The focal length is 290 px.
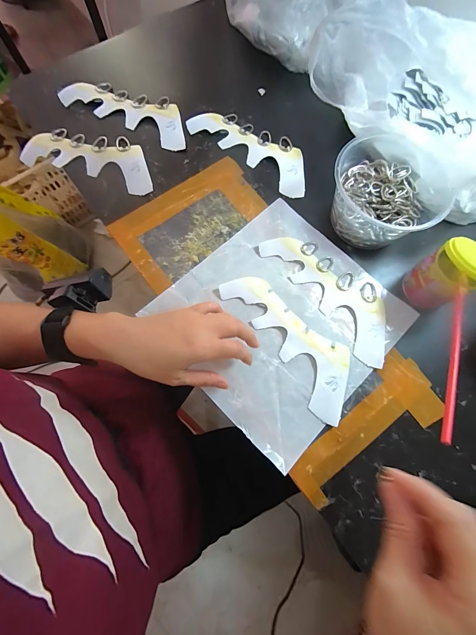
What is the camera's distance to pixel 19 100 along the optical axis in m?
0.469

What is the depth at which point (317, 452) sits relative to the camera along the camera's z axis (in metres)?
0.336

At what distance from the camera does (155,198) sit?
1.435 feet

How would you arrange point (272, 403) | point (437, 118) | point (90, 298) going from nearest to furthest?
point (90, 298) < point (272, 403) < point (437, 118)

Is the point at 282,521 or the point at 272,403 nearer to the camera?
the point at 272,403

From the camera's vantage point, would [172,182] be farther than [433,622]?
Yes

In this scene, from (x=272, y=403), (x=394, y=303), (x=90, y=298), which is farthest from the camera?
(x=394, y=303)

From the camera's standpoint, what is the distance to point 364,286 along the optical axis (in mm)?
398

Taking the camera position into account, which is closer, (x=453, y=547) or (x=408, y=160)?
(x=453, y=547)

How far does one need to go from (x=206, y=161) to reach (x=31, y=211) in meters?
0.768

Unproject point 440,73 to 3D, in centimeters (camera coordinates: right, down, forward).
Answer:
(24.6, -29.6, 34.9)

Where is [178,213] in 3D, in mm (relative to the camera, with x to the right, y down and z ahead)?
(-87, -153, 426)

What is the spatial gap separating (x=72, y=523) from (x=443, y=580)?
0.238 meters

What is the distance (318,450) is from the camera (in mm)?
336

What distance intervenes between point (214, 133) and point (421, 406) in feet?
1.663

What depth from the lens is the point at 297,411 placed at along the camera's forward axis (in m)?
0.347

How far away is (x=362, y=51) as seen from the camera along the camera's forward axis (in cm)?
43.1

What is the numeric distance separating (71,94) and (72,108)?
0.75 inches

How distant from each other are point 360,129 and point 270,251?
205 millimetres

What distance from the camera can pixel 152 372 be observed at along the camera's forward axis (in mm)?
278

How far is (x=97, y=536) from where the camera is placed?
0.219 metres

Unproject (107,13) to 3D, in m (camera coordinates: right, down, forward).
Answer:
(-0.536, -1.251, 1.187)

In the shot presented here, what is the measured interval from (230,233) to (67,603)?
395 mm
